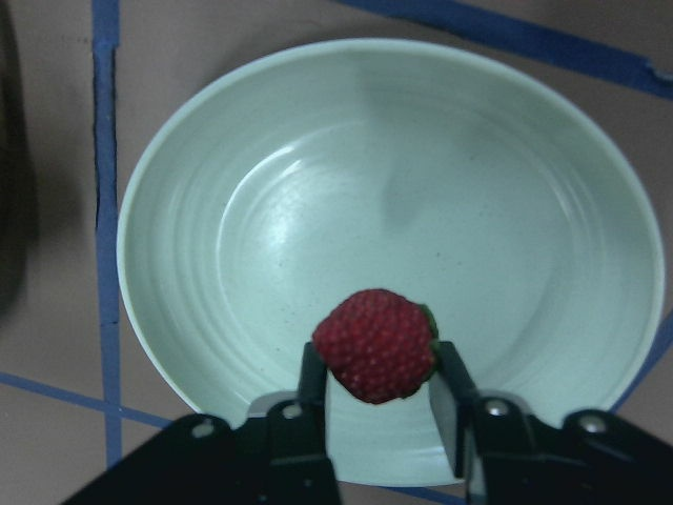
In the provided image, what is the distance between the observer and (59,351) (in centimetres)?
25.6

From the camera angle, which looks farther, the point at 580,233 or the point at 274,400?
the point at 580,233

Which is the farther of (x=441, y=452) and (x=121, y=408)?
(x=121, y=408)

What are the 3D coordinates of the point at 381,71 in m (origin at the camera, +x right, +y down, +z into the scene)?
(0.011, -0.053, 0.145)

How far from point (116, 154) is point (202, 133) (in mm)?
50

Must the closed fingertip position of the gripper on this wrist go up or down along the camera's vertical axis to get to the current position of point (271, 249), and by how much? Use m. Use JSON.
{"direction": "up", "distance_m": 0.039}

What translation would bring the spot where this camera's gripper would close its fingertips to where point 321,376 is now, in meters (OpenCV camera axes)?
(-0.018, -0.005, -0.026)

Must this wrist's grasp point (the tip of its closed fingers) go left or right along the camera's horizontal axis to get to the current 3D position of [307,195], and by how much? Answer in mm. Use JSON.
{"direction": "left", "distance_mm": 25}

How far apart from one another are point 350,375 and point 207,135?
0.299 feet

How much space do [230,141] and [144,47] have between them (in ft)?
0.142

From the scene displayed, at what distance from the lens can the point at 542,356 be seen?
203 mm

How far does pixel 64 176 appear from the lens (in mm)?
199

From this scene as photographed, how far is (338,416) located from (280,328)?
56mm

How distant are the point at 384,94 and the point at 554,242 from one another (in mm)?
82

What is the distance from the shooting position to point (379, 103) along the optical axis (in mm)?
158

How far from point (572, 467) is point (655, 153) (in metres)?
0.116

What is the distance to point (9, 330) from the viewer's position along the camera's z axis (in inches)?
9.93

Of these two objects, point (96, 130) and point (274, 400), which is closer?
point (274, 400)

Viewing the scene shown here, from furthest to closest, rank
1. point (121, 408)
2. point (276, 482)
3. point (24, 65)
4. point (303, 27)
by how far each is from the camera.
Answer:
1. point (121, 408)
2. point (24, 65)
3. point (303, 27)
4. point (276, 482)

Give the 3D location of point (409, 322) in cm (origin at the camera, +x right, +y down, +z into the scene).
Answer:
(1.9, 2.1, 14.2)

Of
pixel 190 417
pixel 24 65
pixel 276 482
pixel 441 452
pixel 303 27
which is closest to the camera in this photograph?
pixel 276 482

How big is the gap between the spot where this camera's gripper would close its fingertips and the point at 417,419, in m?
0.088

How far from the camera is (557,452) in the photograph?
0.101m

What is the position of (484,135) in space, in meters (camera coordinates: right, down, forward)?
(0.045, -0.038, 0.160)

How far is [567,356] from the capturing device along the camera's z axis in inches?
7.82

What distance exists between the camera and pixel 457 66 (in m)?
0.138

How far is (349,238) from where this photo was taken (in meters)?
0.191
